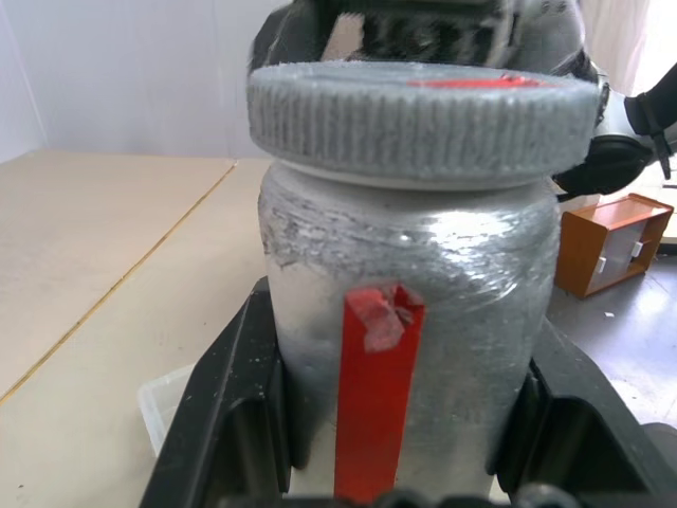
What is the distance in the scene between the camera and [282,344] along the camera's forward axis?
0.212ft

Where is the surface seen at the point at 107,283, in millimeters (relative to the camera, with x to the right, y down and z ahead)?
(-217, 26, 387)

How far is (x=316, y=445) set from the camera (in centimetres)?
6.8

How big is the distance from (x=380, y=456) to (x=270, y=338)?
0.025m

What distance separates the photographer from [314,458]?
6.9 cm

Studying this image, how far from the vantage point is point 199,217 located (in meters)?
0.510

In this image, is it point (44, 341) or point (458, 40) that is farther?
point (44, 341)

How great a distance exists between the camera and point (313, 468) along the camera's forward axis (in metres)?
0.070

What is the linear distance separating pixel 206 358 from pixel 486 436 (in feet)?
0.149

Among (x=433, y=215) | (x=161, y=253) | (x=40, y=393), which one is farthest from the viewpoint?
(x=161, y=253)

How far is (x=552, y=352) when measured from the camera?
6.7 cm

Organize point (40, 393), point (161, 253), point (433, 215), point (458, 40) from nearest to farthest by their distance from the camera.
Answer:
point (433, 215), point (458, 40), point (40, 393), point (161, 253)

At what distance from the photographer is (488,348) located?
5.6cm

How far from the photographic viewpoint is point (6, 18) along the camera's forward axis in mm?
711

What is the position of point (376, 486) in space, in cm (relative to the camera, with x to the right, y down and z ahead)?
(0.6, 3.6, 6.5)

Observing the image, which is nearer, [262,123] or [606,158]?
[262,123]

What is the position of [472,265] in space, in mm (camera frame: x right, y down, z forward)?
(17, 1, 54)

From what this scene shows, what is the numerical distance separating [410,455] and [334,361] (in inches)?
0.77

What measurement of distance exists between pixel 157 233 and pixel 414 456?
0.469 metres

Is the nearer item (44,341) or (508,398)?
(508,398)

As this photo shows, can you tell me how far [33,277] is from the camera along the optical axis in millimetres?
393
